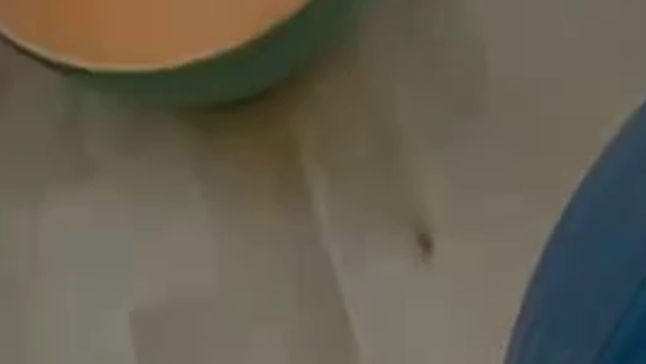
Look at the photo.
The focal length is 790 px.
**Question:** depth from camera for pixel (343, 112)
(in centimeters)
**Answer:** 34.0

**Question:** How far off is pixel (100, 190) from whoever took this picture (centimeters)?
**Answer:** 35.2

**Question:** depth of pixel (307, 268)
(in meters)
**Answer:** 0.319

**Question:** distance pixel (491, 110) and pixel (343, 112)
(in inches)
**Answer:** 2.4

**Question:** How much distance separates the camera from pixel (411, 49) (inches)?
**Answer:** 13.5

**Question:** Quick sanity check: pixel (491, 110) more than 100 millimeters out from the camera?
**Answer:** yes

